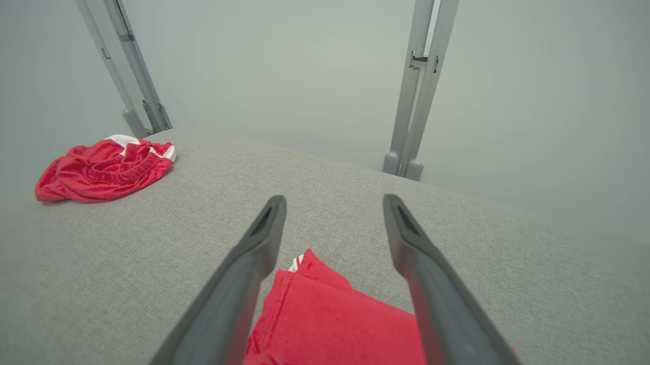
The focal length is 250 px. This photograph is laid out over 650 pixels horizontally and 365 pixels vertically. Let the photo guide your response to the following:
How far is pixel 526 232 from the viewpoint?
330 mm

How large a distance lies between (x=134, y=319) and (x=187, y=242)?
0.093 metres

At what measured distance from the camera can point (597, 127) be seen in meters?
0.476

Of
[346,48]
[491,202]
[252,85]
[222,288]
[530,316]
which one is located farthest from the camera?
[252,85]

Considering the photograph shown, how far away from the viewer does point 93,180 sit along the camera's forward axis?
38.8 cm

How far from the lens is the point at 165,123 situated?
3.700 ft

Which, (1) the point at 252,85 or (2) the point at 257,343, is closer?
(2) the point at 257,343

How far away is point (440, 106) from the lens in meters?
0.590

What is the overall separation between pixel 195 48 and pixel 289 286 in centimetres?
89.1

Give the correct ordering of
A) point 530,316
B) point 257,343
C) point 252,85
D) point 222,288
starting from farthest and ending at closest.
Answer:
point 252,85 > point 530,316 > point 257,343 > point 222,288

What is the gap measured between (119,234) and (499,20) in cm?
71.8

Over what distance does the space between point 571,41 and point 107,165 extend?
838mm

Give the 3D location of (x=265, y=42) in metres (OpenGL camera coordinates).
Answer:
(-0.166, 0.393, -0.698)

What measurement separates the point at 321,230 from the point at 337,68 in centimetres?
49.1

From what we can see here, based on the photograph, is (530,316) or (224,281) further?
(530,316)

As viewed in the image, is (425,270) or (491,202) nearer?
(425,270)

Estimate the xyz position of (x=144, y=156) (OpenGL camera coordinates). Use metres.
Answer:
(-0.319, 0.046, -0.439)

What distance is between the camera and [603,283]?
0.881ft

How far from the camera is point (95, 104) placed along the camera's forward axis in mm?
882

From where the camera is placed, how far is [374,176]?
43.9 centimetres

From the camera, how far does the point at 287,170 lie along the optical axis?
0.436 metres

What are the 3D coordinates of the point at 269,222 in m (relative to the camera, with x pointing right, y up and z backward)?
(-0.020, -0.015, -0.089)

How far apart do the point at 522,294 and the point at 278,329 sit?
0.822 feet
